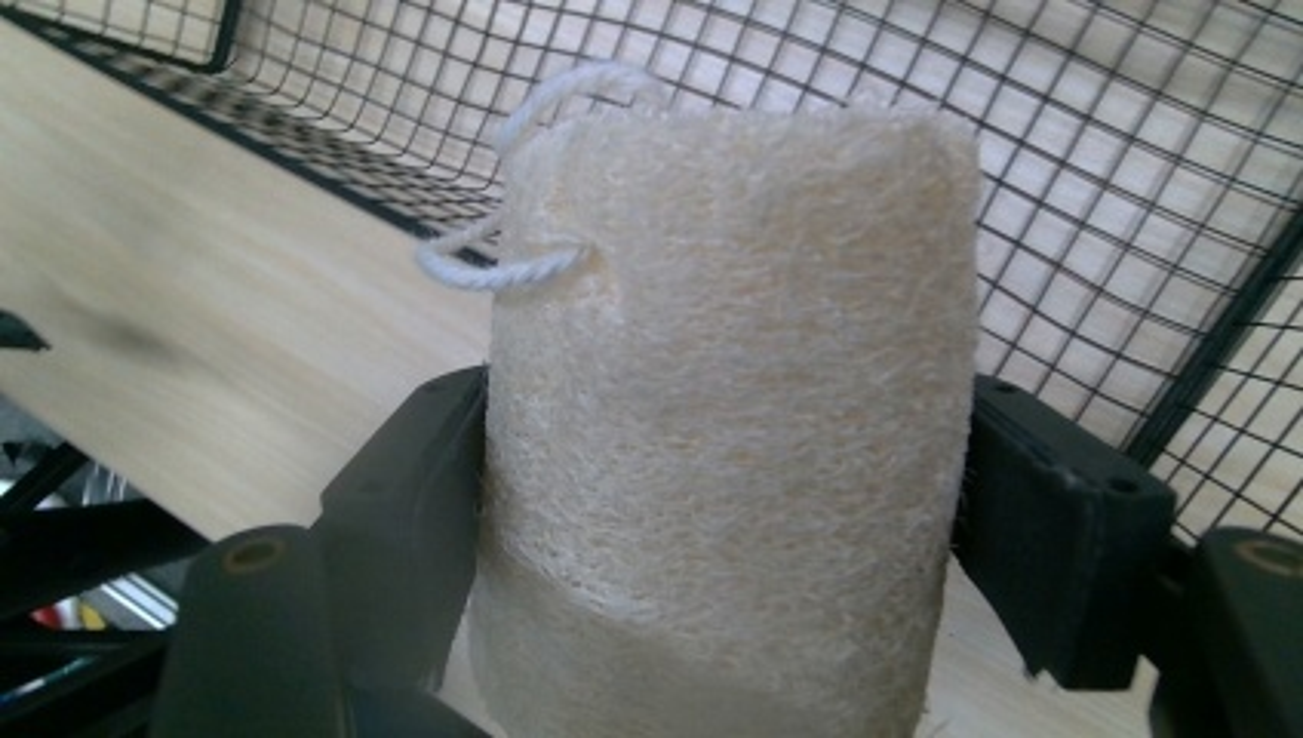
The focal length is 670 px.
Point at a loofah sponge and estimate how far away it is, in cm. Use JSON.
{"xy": [729, 432], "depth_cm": 6.6}
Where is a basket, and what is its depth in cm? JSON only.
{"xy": [1110, 186], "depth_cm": 18.7}
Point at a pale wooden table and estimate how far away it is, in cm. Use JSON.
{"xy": [188, 324], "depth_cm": 30.6}
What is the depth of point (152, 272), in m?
0.309
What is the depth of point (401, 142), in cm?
25.8
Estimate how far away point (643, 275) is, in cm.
6.5
